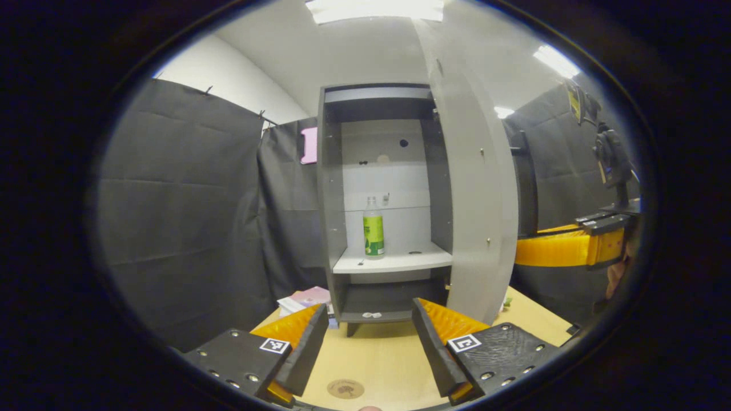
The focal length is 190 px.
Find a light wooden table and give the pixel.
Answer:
(377, 357)

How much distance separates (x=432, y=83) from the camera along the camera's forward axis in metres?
0.44

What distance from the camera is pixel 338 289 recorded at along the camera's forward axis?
1.799 ft

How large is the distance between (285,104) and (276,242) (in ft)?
7.79

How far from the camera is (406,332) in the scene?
0.51 meters

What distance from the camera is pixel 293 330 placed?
0.09 metres

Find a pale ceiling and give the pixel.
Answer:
(354,51)

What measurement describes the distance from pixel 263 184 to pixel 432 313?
53.15 inches

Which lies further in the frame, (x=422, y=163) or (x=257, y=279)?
(x=257, y=279)

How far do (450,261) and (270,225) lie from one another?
3.705 ft

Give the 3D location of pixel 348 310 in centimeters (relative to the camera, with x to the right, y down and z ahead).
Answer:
(-5.7, 39.6, 53.8)

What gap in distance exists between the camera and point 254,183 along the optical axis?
115.3 centimetres

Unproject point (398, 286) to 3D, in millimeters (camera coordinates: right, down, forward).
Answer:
(141, 370, 692)

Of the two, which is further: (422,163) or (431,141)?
(422,163)

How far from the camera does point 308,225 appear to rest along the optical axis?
113.9cm

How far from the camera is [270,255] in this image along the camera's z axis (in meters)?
1.12

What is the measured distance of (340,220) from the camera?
0.69m

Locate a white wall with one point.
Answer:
(228,74)

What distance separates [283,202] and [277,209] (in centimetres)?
6.8

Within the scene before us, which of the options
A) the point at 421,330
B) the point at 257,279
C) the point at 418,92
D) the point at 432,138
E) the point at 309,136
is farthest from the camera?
the point at 309,136
